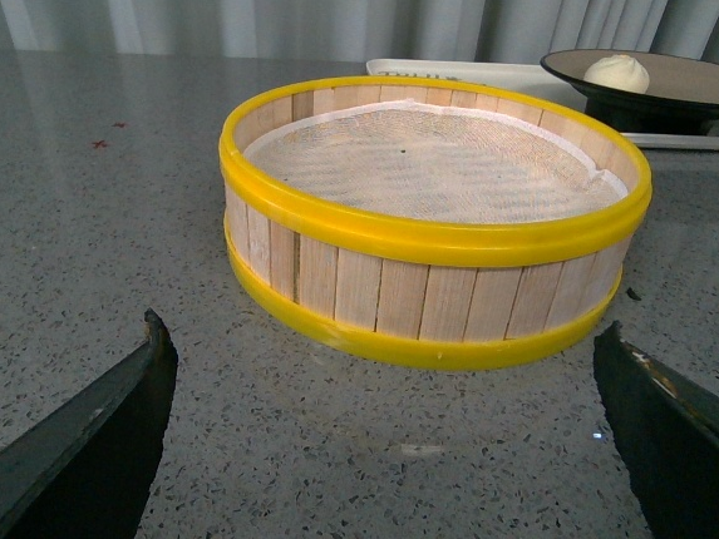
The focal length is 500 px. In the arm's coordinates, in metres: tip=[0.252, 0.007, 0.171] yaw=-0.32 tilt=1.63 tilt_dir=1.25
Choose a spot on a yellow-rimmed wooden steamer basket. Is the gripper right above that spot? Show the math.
Yellow-rimmed wooden steamer basket: pixel (404, 291)
Spot straight below the gripper: below the picture
Error right in the picture ≈ 0.019 m
Error up in the picture ≈ 0.079 m
Picture right, in the arm's axes = (cos(yaw), sin(yaw)) = (cos(-0.32), sin(-0.32)) = (0.949, -0.315)
Picture up, in the arm's axes = (-sin(yaw), cos(yaw)) = (0.315, 0.949)
Move = error right * picture right + error up * picture up = 0.019 * (0.949, -0.315) + 0.079 * (0.315, 0.949) = (0.043, 0.069) m
New position = tip + move = (0.252, 0.007) + (0.043, 0.069) = (0.295, 0.076) m
Distance to move = sqrt(0.043^2 + 0.069^2) = 0.081 m
Lined up (within 0.02 m)? 0.081 >= 0.02, so no
